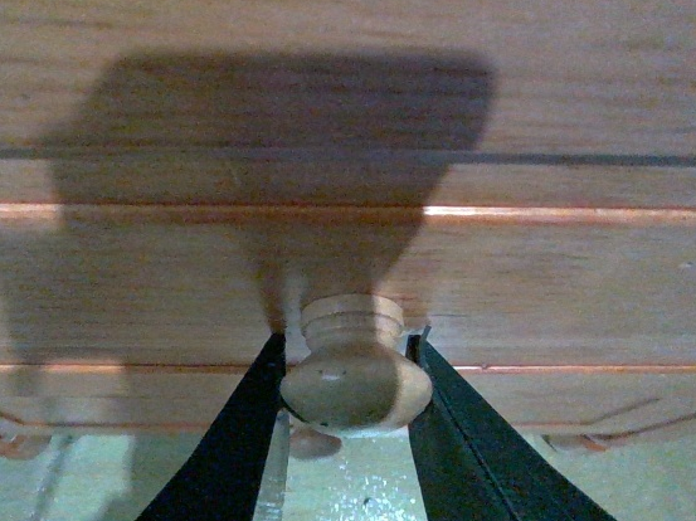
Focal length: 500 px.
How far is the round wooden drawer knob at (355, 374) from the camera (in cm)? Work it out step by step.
Actual span ≈ 2.1 cm
Endpoints: (353, 293), (357, 429)
Apparent span = √((357 - 353)² + (429 - 293)²) = 136 px
Depth = focal length × actual span / apparent span = 500 × 2.1 / 136 = 7.7 cm
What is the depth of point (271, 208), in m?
0.063
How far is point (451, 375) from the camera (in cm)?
8.0
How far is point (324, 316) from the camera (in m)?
0.083
